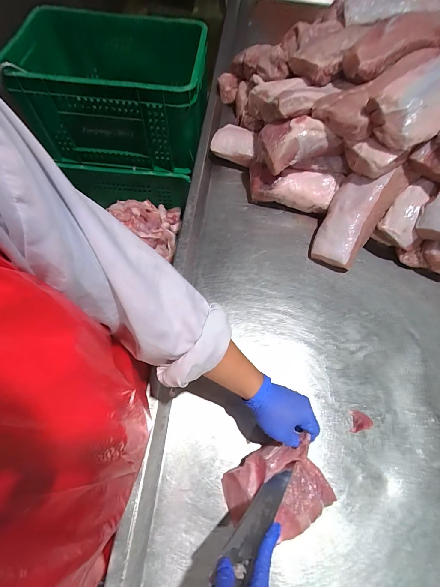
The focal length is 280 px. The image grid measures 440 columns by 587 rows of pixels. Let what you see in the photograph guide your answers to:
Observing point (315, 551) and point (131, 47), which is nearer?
point (315, 551)

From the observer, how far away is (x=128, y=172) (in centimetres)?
91.7

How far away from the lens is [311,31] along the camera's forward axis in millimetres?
737

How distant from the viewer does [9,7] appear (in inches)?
35.06

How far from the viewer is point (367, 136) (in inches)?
24.84

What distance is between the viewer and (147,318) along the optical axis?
12.63 inches

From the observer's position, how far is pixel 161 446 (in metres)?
0.49

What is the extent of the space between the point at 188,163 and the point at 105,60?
1.551 feet

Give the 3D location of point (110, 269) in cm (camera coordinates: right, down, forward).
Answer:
(-10.9, -2.4, 27.9)

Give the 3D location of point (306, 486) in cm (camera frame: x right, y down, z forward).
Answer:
(13.4, 29.8, 43.5)

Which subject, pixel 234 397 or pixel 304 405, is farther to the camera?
pixel 234 397

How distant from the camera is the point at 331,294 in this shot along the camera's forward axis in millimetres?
668

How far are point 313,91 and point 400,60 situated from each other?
21.8cm

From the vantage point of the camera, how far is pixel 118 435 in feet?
0.98

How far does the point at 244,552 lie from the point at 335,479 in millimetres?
210

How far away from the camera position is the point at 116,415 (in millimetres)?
300

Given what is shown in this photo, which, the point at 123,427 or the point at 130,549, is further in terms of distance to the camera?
the point at 130,549

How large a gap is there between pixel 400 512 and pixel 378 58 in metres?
0.91

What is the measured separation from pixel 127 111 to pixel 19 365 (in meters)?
0.79

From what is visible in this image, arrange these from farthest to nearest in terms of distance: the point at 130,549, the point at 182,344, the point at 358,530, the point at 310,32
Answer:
the point at 310,32
the point at 358,530
the point at 130,549
the point at 182,344

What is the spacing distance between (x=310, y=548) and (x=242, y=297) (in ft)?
1.48

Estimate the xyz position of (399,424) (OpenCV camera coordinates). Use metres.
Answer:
(0.344, 0.251, 0.538)

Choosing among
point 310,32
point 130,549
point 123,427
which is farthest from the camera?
point 310,32
